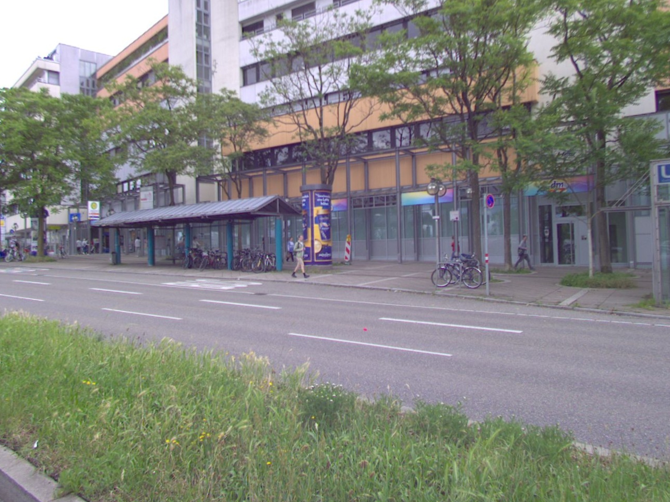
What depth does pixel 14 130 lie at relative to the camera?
3411cm

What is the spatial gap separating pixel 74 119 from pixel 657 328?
38.6 meters

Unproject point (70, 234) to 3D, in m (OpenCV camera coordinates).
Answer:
(-30.47, -1.82, 58.93)

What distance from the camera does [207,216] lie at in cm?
2579

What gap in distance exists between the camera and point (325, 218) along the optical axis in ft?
82.7

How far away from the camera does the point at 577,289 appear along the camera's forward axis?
17.1m

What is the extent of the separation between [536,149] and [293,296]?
8899 millimetres

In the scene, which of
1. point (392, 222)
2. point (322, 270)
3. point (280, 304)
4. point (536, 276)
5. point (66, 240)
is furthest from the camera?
point (66, 240)

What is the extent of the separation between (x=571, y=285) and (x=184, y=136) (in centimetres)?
2813

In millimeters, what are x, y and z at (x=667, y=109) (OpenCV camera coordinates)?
(18763, -7805, 29882)

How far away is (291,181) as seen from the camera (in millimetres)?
36986

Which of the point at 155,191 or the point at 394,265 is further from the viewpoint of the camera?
the point at 155,191

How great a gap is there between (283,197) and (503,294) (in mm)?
17596

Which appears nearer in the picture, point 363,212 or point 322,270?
point 322,270

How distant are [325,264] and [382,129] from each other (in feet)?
39.4

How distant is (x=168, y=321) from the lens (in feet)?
34.6

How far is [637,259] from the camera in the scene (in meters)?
25.5

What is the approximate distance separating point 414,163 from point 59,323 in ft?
81.5

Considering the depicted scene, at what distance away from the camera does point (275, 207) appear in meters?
27.0

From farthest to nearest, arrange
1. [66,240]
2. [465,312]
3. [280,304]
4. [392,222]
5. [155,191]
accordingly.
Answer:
[66,240] > [155,191] > [392,222] > [280,304] > [465,312]

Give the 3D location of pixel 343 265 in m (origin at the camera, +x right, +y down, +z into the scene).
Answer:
(0.47, 0.79, 29.50)

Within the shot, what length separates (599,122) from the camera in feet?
59.2
